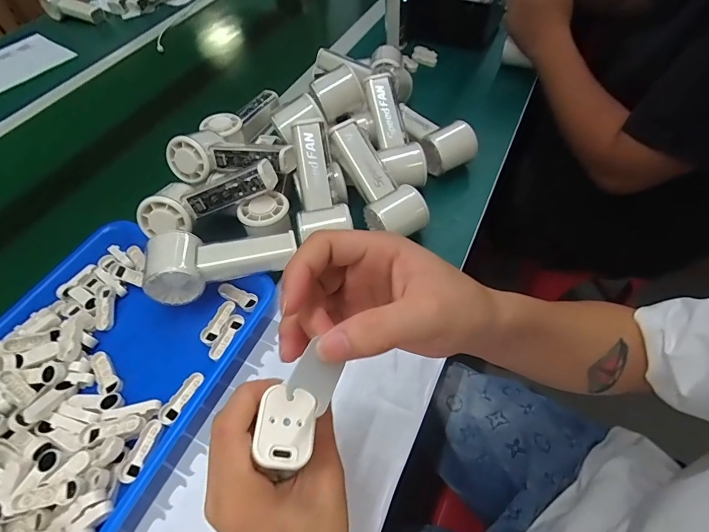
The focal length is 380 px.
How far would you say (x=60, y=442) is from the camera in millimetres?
331

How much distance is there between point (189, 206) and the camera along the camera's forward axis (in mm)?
421

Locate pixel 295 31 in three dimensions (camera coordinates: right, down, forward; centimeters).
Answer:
(-20.3, -80.8, 131.3)

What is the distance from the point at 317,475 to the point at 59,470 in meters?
0.247

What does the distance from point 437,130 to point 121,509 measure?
52.5cm

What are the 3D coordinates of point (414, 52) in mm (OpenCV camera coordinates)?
(112, -399, 709)

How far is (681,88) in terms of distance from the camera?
1.450 ft

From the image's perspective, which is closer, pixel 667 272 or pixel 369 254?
pixel 369 254

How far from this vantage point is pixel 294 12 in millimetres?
1296

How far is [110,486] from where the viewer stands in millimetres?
313

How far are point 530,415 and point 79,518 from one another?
44.9 centimetres

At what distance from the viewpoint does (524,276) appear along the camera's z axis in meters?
0.825

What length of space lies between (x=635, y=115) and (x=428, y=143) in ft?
0.857

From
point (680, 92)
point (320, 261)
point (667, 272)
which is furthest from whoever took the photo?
point (667, 272)

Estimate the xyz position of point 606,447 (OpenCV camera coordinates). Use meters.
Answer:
(0.293, 0.211, 0.443)

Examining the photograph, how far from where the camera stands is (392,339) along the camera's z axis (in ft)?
0.588

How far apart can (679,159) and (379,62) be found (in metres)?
0.433

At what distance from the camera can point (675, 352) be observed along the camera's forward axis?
0.928ft

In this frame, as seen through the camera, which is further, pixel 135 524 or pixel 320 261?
pixel 135 524

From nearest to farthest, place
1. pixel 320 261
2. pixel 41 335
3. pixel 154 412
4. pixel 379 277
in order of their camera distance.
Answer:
pixel 320 261, pixel 379 277, pixel 154 412, pixel 41 335

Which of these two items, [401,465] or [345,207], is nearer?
[401,465]

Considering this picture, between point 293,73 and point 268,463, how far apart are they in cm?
157.4

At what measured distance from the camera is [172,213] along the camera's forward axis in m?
0.412
